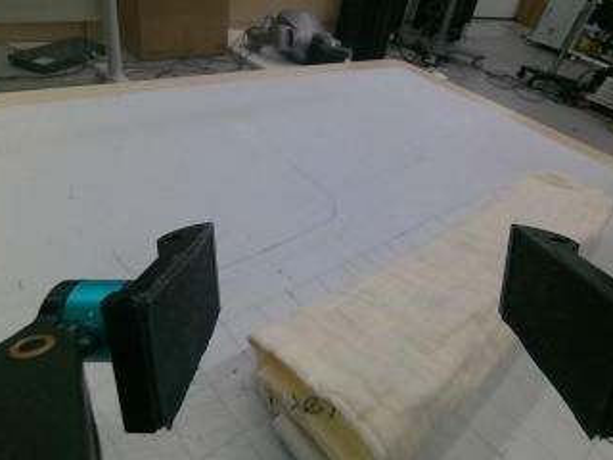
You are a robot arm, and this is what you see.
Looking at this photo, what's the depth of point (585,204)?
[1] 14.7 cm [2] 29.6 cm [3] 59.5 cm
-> [2]
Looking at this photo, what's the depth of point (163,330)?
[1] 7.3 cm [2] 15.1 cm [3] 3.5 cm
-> [1]
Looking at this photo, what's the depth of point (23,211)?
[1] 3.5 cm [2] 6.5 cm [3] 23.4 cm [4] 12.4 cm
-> [3]
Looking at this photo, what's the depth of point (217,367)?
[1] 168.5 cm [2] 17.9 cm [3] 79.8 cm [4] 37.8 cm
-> [2]
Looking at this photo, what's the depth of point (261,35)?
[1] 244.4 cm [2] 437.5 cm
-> [1]
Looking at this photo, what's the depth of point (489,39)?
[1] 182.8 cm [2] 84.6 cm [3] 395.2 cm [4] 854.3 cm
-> [3]
